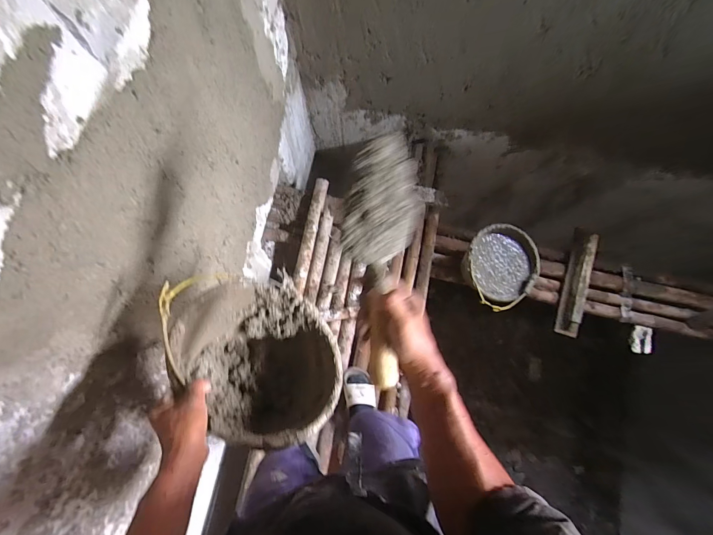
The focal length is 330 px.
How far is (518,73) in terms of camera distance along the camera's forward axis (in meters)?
1.03

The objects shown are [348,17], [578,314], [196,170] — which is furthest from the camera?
[578,314]

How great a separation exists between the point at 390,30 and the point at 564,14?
456 millimetres

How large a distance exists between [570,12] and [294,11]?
0.76m

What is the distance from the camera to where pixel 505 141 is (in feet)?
4.55

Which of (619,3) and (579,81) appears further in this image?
(579,81)

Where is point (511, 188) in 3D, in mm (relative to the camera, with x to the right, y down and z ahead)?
(762, -391, 1614)

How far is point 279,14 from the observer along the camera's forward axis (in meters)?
0.96

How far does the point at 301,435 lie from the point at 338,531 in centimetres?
18.9

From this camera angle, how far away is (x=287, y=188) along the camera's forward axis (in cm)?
139.9

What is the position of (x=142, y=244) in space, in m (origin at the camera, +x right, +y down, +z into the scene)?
(-0.373, -0.040, 0.570)

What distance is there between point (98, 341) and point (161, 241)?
0.20 m

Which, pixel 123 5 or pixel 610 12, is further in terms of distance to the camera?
pixel 610 12

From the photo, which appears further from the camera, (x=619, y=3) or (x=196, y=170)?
(x=619, y=3)

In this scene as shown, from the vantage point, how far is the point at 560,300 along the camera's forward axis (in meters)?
1.33

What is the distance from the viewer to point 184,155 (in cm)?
62.2

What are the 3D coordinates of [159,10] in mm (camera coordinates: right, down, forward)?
(-307, -400, 509)

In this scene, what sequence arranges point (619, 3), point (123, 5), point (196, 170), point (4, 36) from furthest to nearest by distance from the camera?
point (619, 3) → point (196, 170) → point (123, 5) → point (4, 36)

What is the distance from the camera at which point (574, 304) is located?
50.96 inches

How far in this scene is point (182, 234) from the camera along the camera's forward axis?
0.68m

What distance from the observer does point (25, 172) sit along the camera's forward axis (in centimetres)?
36.9

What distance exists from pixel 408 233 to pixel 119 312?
19.53 inches

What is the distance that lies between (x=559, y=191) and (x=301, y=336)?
4.777 ft
